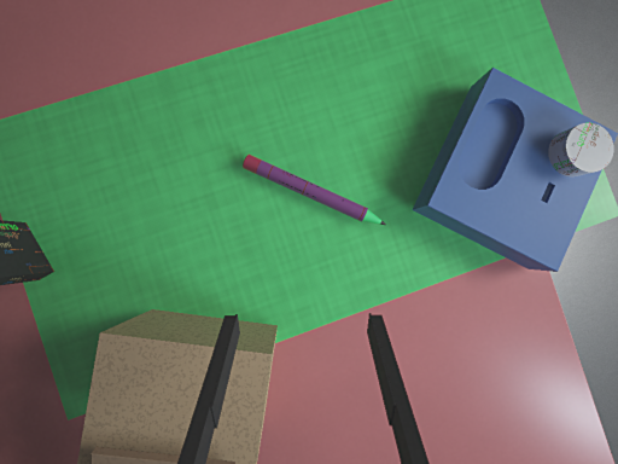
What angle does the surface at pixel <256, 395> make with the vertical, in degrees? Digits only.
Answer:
90
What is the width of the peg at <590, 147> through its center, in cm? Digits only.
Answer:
3.7
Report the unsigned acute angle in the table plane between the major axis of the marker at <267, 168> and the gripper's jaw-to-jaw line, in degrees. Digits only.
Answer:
24
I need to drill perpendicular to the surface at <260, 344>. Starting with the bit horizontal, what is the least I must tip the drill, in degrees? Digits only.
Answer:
0
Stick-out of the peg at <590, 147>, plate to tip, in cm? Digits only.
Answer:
1.6
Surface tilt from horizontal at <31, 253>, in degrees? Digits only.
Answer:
90
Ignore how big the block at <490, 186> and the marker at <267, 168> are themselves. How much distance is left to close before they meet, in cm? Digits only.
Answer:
2.8
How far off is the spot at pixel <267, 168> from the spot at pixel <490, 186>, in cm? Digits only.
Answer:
18.0
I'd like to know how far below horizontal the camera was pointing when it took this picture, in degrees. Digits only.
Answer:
86
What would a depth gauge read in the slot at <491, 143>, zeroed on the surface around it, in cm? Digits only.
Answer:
0.8
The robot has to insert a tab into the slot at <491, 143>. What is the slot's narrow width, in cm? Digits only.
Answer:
3.7
